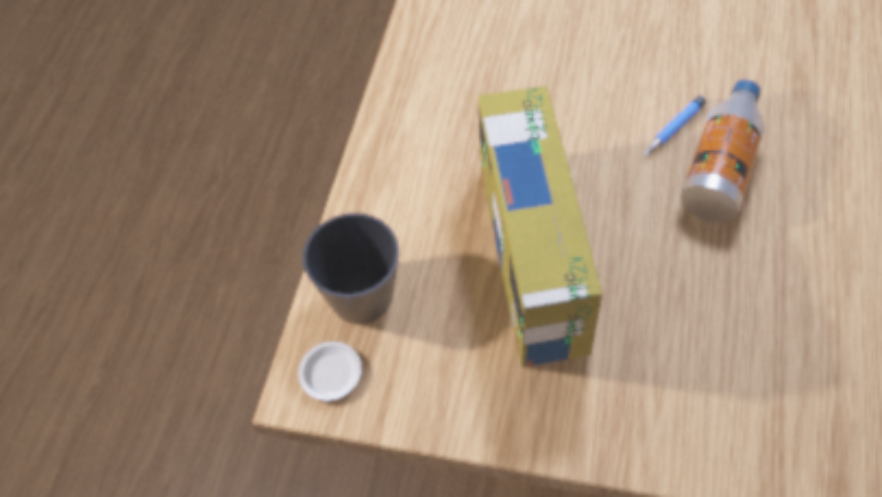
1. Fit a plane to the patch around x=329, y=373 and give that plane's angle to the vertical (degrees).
90
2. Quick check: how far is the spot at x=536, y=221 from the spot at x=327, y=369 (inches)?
9.6
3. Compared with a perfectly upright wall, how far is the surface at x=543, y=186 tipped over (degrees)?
90
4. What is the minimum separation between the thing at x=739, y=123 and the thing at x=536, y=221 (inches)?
4.8
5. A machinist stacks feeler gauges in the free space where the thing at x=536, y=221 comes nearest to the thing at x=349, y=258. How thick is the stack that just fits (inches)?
3.7
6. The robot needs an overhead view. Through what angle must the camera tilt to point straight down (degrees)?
29
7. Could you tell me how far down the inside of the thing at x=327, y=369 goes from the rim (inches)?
0.3
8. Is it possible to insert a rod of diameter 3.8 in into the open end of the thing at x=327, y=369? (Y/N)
N
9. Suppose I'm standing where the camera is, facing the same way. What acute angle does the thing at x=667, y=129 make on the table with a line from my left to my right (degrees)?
45
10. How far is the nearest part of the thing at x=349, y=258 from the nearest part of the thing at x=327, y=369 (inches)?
0.9
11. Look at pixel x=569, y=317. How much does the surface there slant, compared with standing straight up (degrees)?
0
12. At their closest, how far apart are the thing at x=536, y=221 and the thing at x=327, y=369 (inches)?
5.7
